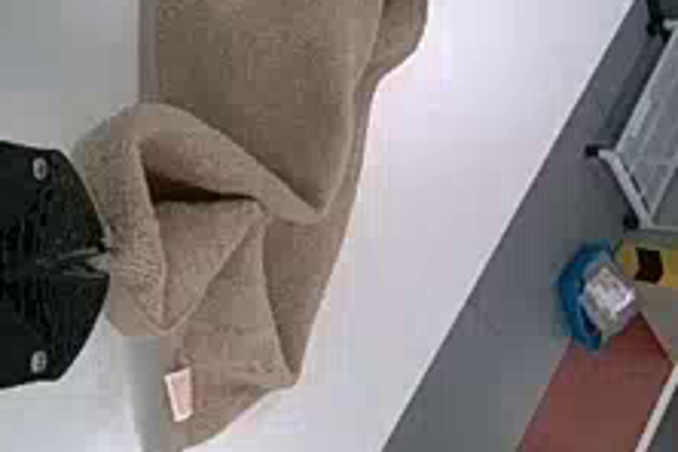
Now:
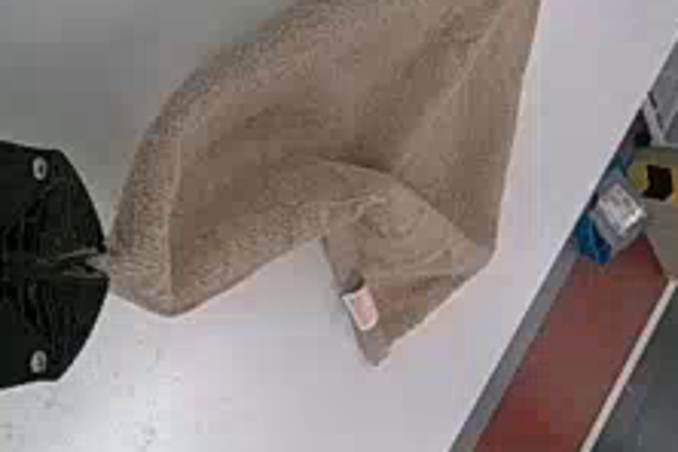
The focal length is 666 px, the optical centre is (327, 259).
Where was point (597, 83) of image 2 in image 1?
[461, 189]
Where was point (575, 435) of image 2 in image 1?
out of view
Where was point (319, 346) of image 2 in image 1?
out of view
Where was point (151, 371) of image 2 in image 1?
out of view
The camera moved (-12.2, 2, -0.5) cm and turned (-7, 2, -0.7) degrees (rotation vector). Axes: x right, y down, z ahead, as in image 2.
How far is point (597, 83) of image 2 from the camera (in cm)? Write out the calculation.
In image 1: (461, 189)
Lens distortion: small
Corrected for the turn = (461, 189) rotated by (7, -2, 0.7) degrees = (441, 108)
Disparity in x = 441 − 597 = -156 px
Pixels from centre = 441 − 327 = 114 px
Depth = (focal length × move right − pixels from centre × move ahead) ÷ disparity = (666 × (-12.2) − 114 × (-0.5)) ÷ (-156) = (-8125.2 − (-57)) ÷ (-156) = -8068.2 ÷ (-156) = 51.7 cm
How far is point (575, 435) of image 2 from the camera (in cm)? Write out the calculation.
In image 1: out of view, so can't triangulate
Depth by eye ≈ 272.1 cm
